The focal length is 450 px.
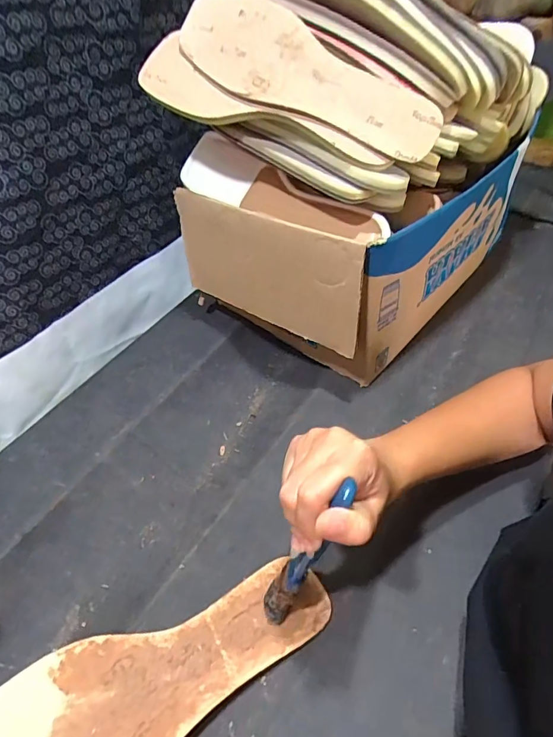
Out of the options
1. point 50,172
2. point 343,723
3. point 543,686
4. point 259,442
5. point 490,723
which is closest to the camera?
point 543,686

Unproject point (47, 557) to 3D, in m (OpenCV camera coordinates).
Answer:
(-0.205, 0.169, 0.411)

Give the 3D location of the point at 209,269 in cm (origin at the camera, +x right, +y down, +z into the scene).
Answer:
(-7.4, -10.9, 50.2)

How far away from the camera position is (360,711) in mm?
305

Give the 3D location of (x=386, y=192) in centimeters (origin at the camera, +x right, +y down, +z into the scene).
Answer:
(9.1, -14.6, 37.4)

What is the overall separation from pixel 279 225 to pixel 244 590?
0.303 meters

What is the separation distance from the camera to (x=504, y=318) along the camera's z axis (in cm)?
53.6

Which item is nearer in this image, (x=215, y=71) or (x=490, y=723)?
(x=490, y=723)

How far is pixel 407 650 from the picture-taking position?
325mm

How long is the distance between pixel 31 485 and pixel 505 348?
1.697ft

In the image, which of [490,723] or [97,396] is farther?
[97,396]

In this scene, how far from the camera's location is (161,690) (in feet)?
0.993

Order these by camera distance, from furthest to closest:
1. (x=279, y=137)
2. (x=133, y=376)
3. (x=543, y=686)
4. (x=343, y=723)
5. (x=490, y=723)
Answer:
1. (x=133, y=376)
2. (x=279, y=137)
3. (x=343, y=723)
4. (x=490, y=723)
5. (x=543, y=686)

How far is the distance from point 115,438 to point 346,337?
0.258 m

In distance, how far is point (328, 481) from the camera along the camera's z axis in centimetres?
24.3

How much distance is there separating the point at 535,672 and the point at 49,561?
0.380 meters

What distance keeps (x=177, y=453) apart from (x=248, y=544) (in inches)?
5.44

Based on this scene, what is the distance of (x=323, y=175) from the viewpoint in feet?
1.267

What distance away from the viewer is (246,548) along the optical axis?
38.4 centimetres

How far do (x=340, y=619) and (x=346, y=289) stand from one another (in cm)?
26.3

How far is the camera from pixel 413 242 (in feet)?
1.288

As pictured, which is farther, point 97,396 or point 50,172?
point 50,172

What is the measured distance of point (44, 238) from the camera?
0.613 meters
